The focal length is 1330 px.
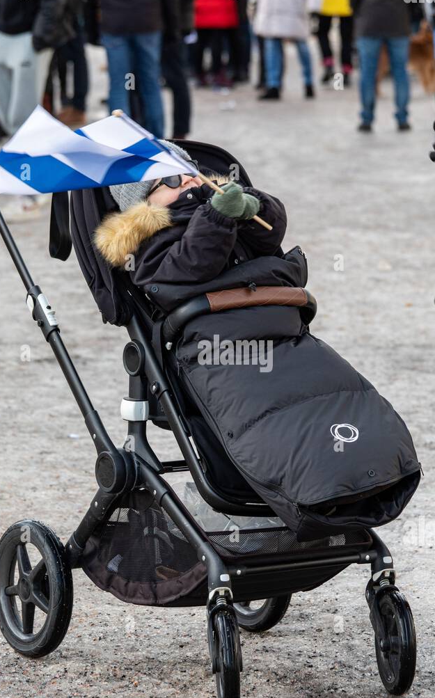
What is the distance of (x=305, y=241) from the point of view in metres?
8.56

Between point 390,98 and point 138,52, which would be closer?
point 138,52

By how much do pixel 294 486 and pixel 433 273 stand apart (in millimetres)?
5047

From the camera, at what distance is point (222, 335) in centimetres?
326

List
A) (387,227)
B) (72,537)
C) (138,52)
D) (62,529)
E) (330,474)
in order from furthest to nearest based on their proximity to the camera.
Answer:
1. (138,52)
2. (387,227)
3. (62,529)
4. (72,537)
5. (330,474)

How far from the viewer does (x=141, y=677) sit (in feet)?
11.5

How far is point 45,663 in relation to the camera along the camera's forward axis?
3.60m

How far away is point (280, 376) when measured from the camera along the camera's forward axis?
3.20 m

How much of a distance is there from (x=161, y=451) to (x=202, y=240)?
2.00m

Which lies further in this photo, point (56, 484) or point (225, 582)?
point (56, 484)

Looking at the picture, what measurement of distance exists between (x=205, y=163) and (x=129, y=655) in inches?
55.3

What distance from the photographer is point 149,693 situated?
11.2 feet

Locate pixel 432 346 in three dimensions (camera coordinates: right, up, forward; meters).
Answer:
(1.06, 0.01, 6.54)

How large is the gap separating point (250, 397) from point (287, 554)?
1.40ft

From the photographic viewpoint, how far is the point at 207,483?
3231 mm

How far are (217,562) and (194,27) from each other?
10.5 meters

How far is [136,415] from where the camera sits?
349cm

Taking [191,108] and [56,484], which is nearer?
[56,484]

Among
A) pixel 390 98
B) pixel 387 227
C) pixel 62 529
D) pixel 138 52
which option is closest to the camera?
pixel 62 529

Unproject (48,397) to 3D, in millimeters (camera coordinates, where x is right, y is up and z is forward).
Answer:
(-735, -209, 5804)

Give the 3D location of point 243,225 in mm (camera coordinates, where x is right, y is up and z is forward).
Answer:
(66, 317, 3428)

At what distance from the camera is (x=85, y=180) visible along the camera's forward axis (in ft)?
11.3

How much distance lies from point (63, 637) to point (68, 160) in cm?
127
